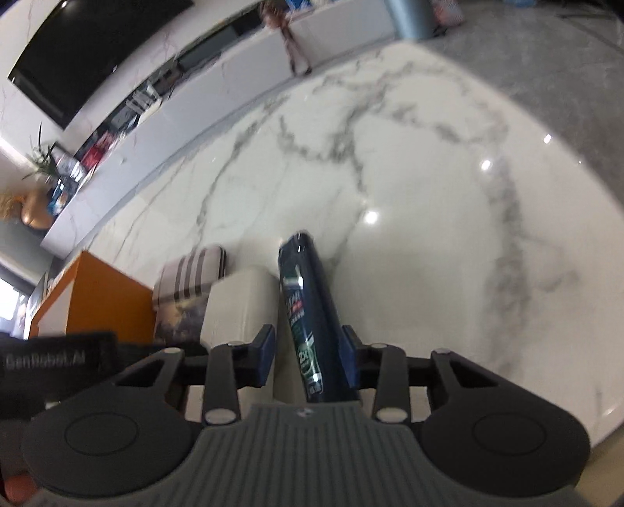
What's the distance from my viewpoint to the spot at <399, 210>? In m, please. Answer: 0.233 m
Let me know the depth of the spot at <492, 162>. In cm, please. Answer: 21.1 cm
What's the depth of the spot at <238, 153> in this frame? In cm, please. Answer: 39.6 cm
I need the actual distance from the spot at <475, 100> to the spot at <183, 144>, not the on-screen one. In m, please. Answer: 1.687 m
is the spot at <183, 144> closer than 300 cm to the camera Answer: Yes
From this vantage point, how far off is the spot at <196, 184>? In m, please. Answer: 0.412 m
